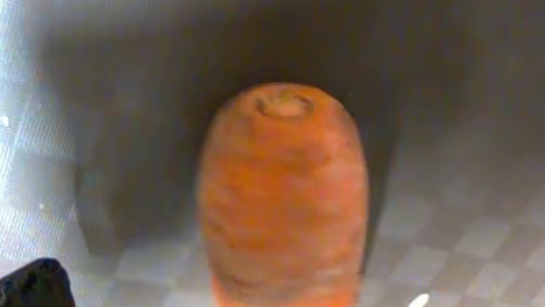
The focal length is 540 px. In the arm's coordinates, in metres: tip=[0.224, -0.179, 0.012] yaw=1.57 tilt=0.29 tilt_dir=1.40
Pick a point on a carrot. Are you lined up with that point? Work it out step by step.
Carrot: pixel (283, 186)
Spot straight below the gripper: (311, 284)
Error right in the picture ≈ -0.004 m
Error up in the picture ≈ 0.019 m
Picture right, in the arm's axes = (cos(yaw), sin(yaw)) = (cos(1.57), sin(1.57)) = (0.001, 1.000)
Picture up, in the arm's axes = (-sin(yaw), cos(yaw)) = (-1.000, 0.001)
Move = error right · picture right + error up · picture up = -0.004 · (0.001, 1.000) + 0.019 · (-1.000, 0.001) = (-0.019, -0.004) m
New position = tip + move = (0.224, -0.179) + (-0.019, -0.004) = (0.205, -0.183) m
Distance to move = √((-0.019)² + (-0.004)²) = 0.019 m
Lined up (within 0.02 m)? 0.019 < 0.02, so yes
